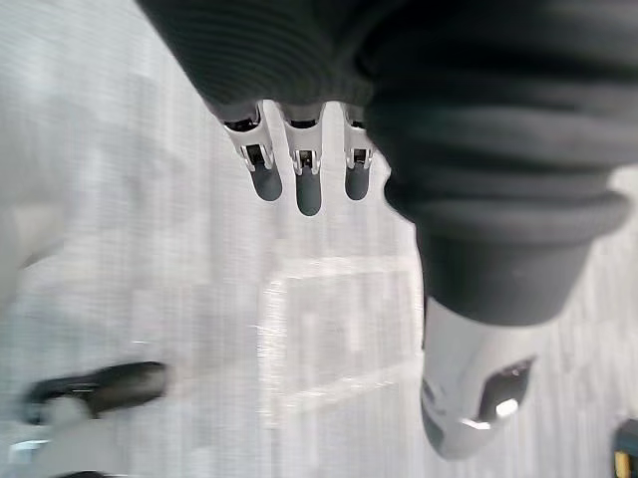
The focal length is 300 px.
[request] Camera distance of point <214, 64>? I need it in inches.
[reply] Point <214, 64> sits about 2.4 inches away.
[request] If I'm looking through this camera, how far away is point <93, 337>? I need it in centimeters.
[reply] Looks like 45.2 centimeters.
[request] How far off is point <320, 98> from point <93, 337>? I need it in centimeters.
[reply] Just about 54.1 centimeters.
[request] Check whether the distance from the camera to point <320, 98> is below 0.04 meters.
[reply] No.
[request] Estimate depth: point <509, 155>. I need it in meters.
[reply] Its depth is about 0.051 meters.
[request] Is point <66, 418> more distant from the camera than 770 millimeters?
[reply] No.
